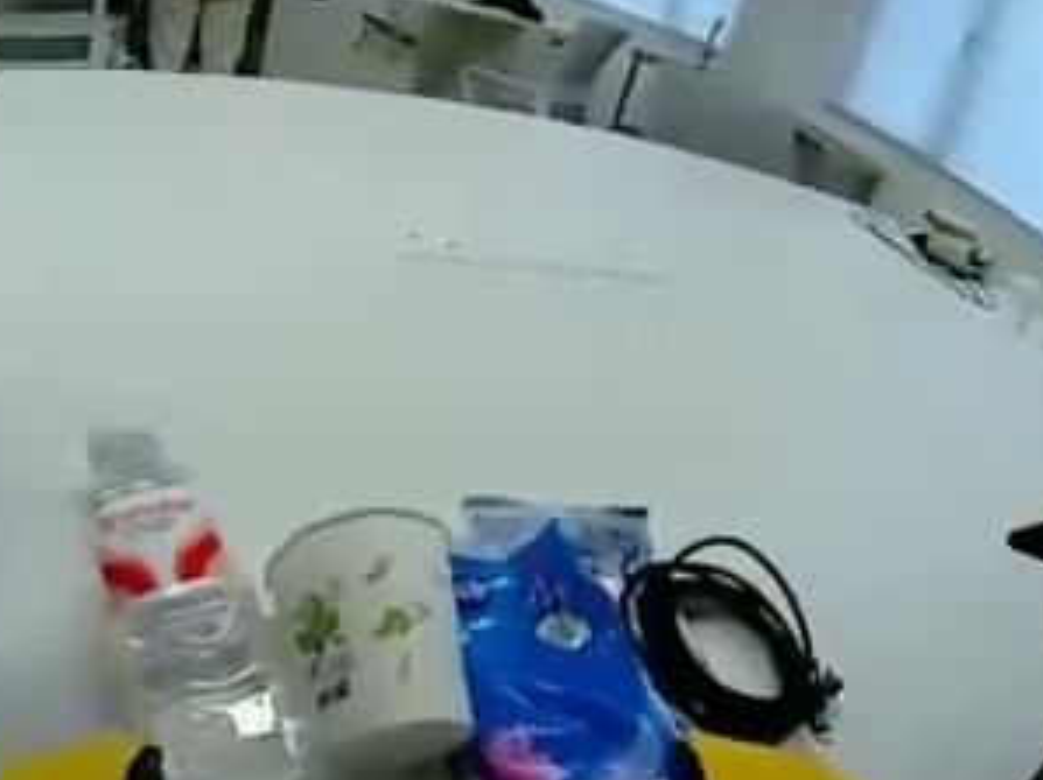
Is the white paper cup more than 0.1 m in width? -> no
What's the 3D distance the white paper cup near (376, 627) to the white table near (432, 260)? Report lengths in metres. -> 0.426
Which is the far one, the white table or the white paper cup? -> white table
